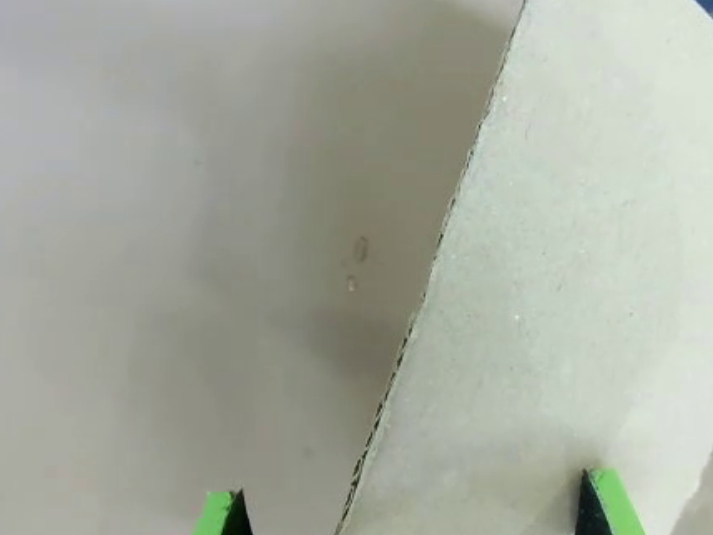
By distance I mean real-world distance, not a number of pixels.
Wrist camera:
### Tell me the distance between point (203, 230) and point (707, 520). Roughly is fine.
Roughly 32 centimeters.

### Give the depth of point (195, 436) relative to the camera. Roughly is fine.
Roughly 24 centimeters.

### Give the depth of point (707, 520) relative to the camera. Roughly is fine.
Roughly 29 centimeters.

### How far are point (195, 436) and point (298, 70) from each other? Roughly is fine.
Roughly 16 centimeters.

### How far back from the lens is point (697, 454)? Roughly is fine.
Roughly 14 centimeters.

